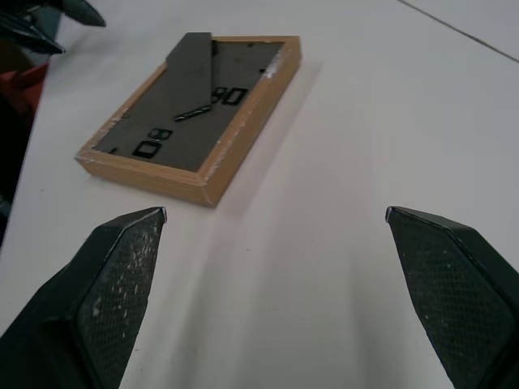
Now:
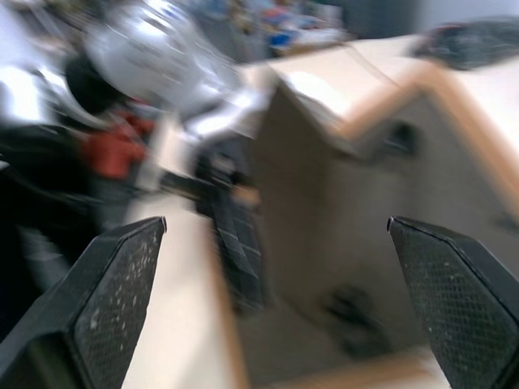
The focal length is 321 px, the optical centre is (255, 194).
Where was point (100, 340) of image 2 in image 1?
on the gripper
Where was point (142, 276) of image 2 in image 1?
on the gripper
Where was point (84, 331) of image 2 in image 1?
on the gripper
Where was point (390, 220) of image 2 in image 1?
on the gripper
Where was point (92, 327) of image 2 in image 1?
on the gripper
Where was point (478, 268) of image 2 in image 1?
on the gripper
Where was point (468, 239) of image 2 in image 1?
on the gripper
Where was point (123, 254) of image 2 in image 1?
on the gripper
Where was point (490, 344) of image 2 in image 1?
on the gripper
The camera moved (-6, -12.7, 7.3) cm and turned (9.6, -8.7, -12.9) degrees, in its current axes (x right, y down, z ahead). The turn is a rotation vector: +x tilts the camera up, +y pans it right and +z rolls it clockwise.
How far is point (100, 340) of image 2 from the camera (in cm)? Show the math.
Same point in image 1: it moves with the camera, so can't triangulate
Estimated depth ≈ 6.0 cm
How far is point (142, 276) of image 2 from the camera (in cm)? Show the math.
Same point in image 1: it moves with the camera, so can't triangulate
Estimated depth ≈ 8.2 cm
